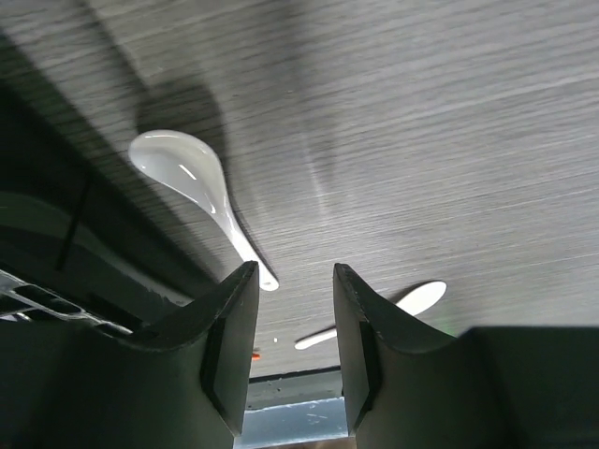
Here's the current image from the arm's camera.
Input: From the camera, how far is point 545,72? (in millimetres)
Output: About 113 millimetres from the camera.
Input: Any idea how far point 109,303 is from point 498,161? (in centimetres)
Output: Around 14.9 centimetres.
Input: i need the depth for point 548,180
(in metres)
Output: Roughly 0.156 metres from the viewpoint.
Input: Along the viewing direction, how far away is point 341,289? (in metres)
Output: It's 0.118 metres away.
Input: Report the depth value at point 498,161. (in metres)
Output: 0.144 metres or so.
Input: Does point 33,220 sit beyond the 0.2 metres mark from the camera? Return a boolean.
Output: False
